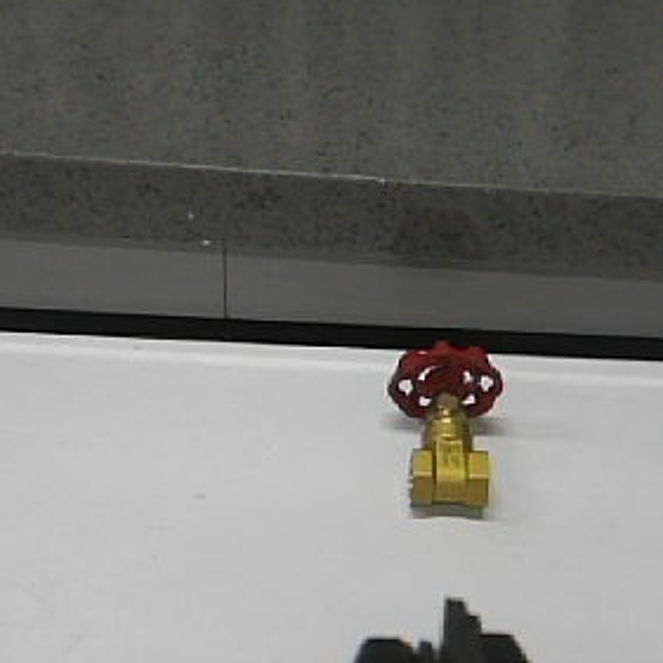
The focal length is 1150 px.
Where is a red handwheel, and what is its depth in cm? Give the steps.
Pixel: (435, 369)
Edge pixels: (392, 378), (501, 378)
Size in the image = 501 − 392 = 109 px
Actual size ≈ 5.1 cm
Distance = focal length × actual size / size in the image = 1150 × 5.1 / 109 = 53.8 cm
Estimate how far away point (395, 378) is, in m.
0.53
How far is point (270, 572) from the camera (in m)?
0.47
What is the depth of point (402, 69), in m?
0.63
